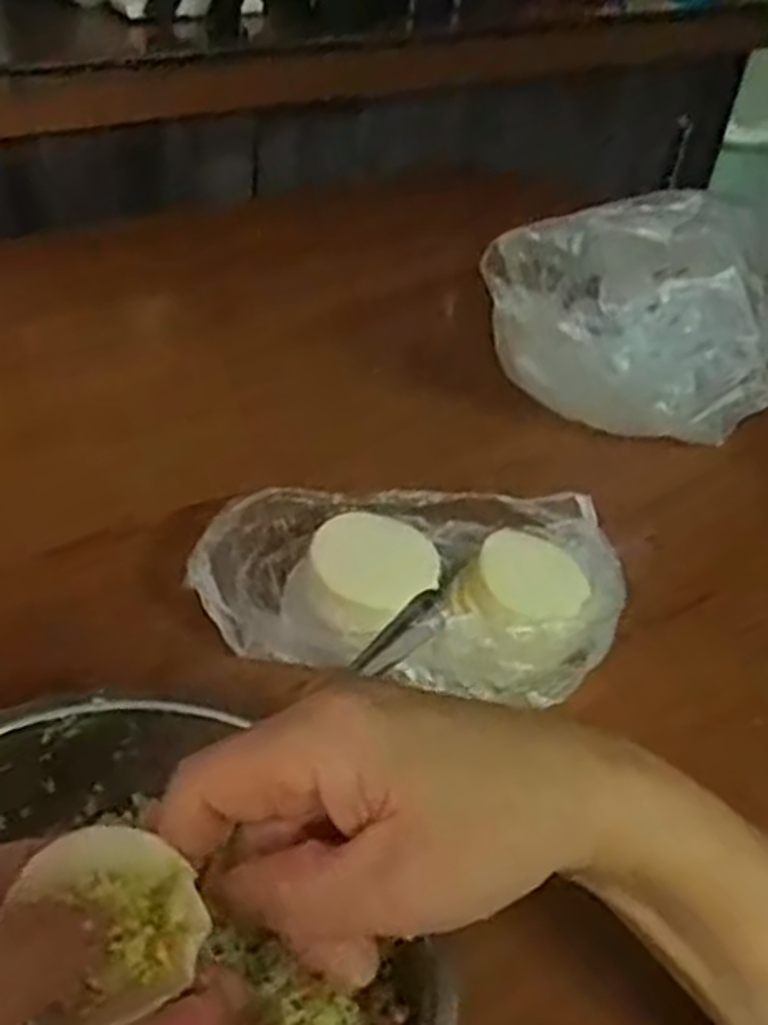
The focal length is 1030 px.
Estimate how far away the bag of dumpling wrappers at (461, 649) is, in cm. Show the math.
Endpoints: (186, 584), (627, 592)
True size ≈ 21.3 cm
Apparent size = sqrt((627 - 186)^2 + (592 - 584)^2) = 441 px
Distance = focal length * true size / apparent size = 1030 * 21.3 / 441 = 49.7 cm
